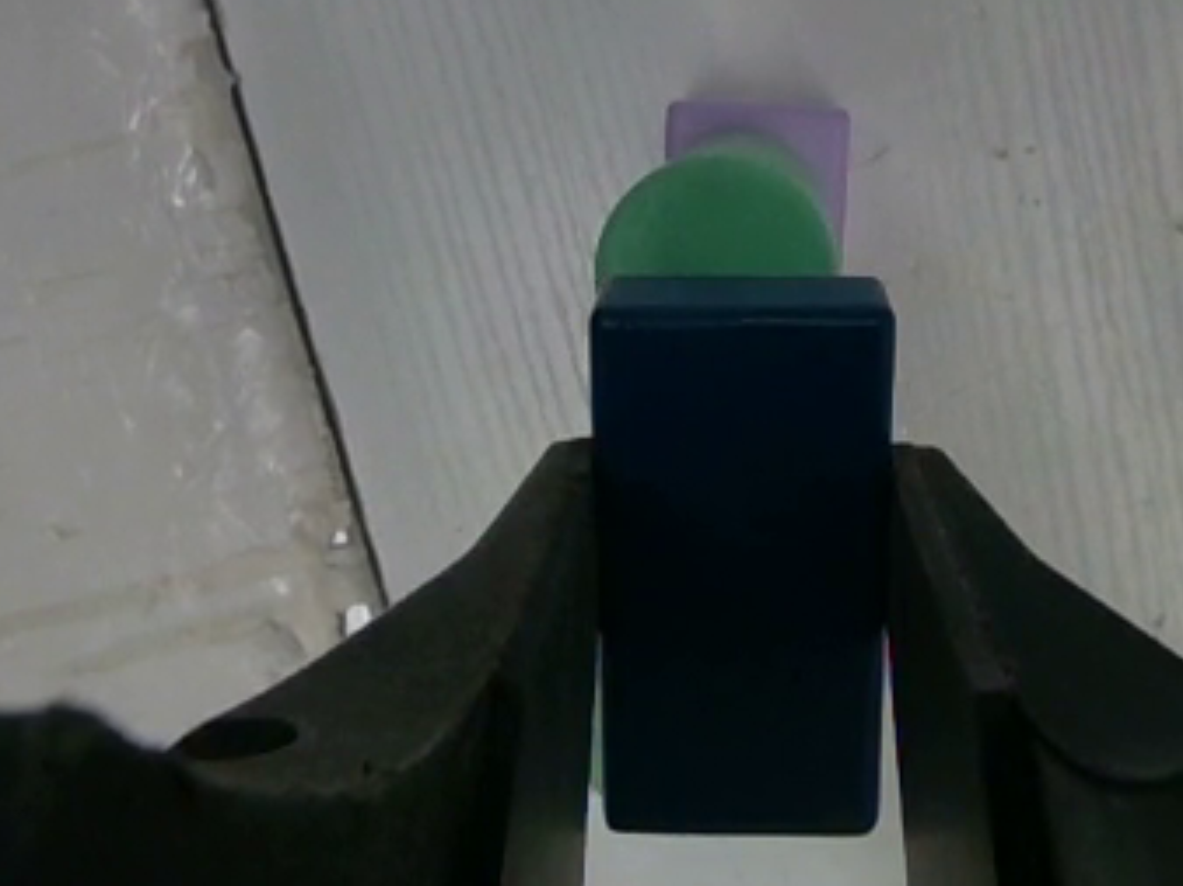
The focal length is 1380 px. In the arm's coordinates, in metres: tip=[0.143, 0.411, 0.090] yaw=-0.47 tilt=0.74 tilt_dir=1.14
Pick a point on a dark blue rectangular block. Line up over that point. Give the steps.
Dark blue rectangular block: at (743, 551)
Spot straight below the gripper: (756, 439)
Gap right in the picture ≈ -0.001 m
Gap up in the picture ≈ -0.009 m
Picture right, in the arm's axes = (cos(yaw), sin(yaw)) = (cos(-0.47), sin(-0.47)) = (0.892, -0.453)
Picture up, in the arm's axes = (-sin(yaw), cos(yaw)) = (0.453, 0.892)
Move = gap right × picture right + gap up × picture up = -0.001 × (0.892, -0.453) + (-0.009) × (0.453, 0.892) = (-0.005, -0.008) m
New position = tip + move = (0.143, 0.411) + (-0.005, -0.008) = (0.138, 0.403) m
Distance to move = √((-0.005)² + (-0.008)²) = 0.009 m
Lined up already (within 0.02 m)? 0.009 < 0.02, so yes
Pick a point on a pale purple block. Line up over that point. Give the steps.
Pale purple block: at (817, 141)
Spot straight below the gripper: (756, 439)
Gap right in the picture ≈ 0.006 m
Gap up in the picture ≈ 0.028 m
Picture right, in the arm's axes = (cos(yaw), sin(yaw)) = (cos(-0.47), sin(-0.47)) = (0.892, -0.453)
Picture up, in the arm's axes = (-sin(yaw), cos(yaw)) = (0.453, 0.892)
Move = gap right × picture right + gap up × picture up = 0.006 × (0.892, -0.453) + 0.028 × (0.453, 0.892) = (0.018, 0.022) m
New position = tip + move = (0.143, 0.411) + (0.018, 0.022) = (0.161, 0.433) m
Distance to move = √(0.018² + 0.022²) = 0.028 m
Lined up already (within 0.02 m)? 0.028 ≥ 0.02, so no
